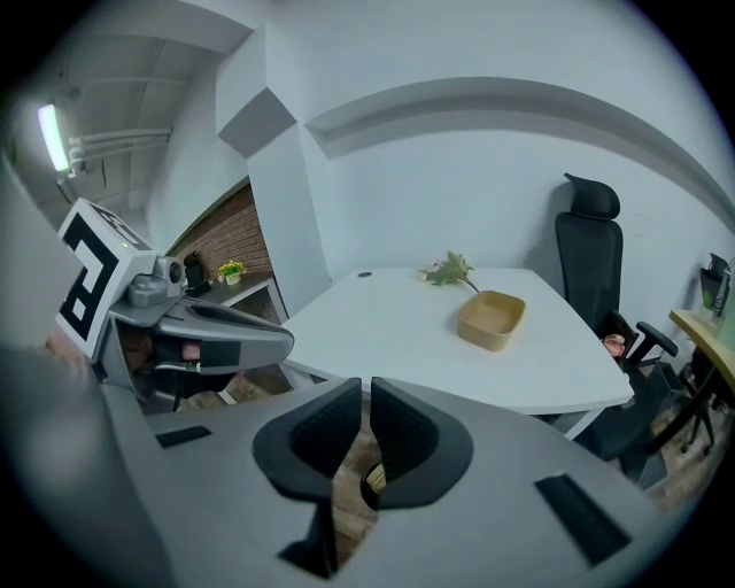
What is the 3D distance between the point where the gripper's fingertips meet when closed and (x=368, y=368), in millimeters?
212

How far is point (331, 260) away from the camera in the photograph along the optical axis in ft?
2.71

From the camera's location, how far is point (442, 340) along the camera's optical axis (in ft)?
1.09

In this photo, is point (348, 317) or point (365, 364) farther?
point (348, 317)

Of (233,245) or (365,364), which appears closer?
(365,364)

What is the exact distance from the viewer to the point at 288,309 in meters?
1.08

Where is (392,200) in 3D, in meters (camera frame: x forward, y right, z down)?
(0.744, 0.118, -0.424)

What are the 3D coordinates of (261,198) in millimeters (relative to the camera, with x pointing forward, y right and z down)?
(792, -575, -511)

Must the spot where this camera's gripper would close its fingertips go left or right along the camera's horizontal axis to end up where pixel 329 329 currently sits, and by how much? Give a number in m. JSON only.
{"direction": "left", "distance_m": 0.090}

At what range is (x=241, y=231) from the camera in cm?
124.2

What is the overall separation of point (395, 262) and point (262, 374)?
1416mm

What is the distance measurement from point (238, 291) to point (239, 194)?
78.7 centimetres

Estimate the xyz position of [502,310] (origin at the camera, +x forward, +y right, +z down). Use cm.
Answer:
(37.0, 34.2, 4.8)

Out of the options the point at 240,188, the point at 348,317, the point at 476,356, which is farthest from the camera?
the point at 240,188

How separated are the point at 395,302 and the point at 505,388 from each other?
35.3 cm

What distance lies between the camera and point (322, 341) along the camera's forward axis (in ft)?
1.27

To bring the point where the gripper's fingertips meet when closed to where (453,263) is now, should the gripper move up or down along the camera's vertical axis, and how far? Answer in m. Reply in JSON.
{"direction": "up", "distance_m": 0.154}

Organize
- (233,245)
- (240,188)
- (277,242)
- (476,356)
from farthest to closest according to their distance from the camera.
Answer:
(233,245) > (240,188) > (277,242) > (476,356)

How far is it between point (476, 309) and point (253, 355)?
44.8cm

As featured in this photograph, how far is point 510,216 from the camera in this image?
0.58m

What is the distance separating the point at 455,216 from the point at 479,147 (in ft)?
1.05

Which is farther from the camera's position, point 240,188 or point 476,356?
point 240,188

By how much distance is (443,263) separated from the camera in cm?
60.8

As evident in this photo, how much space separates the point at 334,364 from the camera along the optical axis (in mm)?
316

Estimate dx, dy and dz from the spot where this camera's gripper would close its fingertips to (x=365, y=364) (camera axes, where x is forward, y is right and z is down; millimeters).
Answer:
(201, 5, 83)

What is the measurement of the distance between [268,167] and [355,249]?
2.083 feet

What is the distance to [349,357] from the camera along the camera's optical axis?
32.9cm
